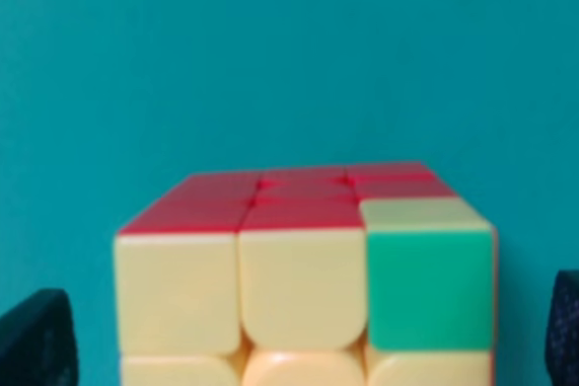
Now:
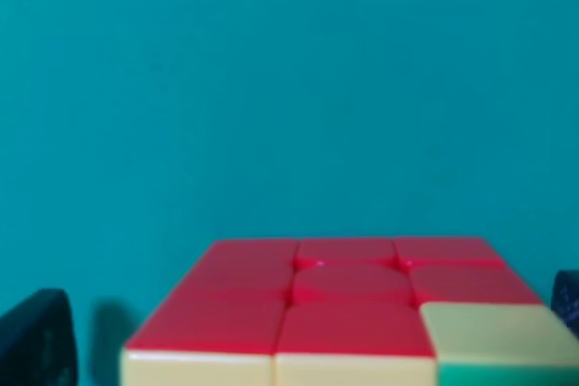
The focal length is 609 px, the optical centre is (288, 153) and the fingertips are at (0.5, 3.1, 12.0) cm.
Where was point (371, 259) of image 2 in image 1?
[324, 179]
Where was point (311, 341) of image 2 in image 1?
[268, 224]
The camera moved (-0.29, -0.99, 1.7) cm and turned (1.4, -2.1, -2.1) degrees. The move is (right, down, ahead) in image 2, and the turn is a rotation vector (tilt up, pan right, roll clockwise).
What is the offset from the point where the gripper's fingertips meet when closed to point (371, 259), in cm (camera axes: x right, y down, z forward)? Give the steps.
Match in image 1: (324, 179)
Lens distortion: small
Corrected for the turn = (324, 179) rotated by (-1.4, 2.1, 2.1) degrees = (345, 196)
Disparity in y = 196 − 259 = -63 px
Pixels from centre = 196 − 153 = 43 px
Depth = (focal length × move down − pixels from centre × move ahead) / disparity = (609 × (-0.99) − 43 × 1.7) / (-63) = (-602.91 − 73.1) / (-63) = -676.01 / (-63) = 10.7 cm
Right of the camera = (x − centre x) × depth / focal length = (371 − 288) × 10.7 / 609 = 1.5 cm
Down from the camera = (y − centre y) × depth / focal length = (259 − 153) × 10.7 / 609 = 1.9 cm
From the fingertips = (right, down, depth) − fingertips = (1.5, 1.9, 10.7) − (0.5, 3.1, 12.0) = (1.0, -1.2, -1.3) cm
If I closed now, would that point be between the fingertips? maybe
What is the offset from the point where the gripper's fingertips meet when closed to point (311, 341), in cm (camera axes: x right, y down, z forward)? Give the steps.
Match in image 1: (268, 224)
Lens distortion: small
Corrected for the turn = (268, 224) rotated by (-1.4, 2.1, 2.1) degrees = (287, 239)
Disparity in y = 239 − 341 = -102 px
Pixels from centre = 239 − 153 = 86 px
Depth = (focal length × move down − pixels from centre × move ahead) / disparity = (609 × (-0.99) − 86 × 1.7) / (-102) = (-602.91 − 146.2) / (-102) = -749.11 / (-102) = 7.3 cm
Right of the camera = (x − centre x) × depth / focal length = (311 − 288) × 7.3 / 609 = 0.3 cm
Down from the camera = (y − centre y) × depth / focal length = (341 − 153) × 7.3 / 609 = 2.3 cm
From the fingertips = (right, down, depth) − fingertips = (0.3, 2.3, 7.3) − (0.5, 3.1, 12.0) = (-0.2, -0.8, -4.7) cm
If I closed now, would that point be between the fingertips? no
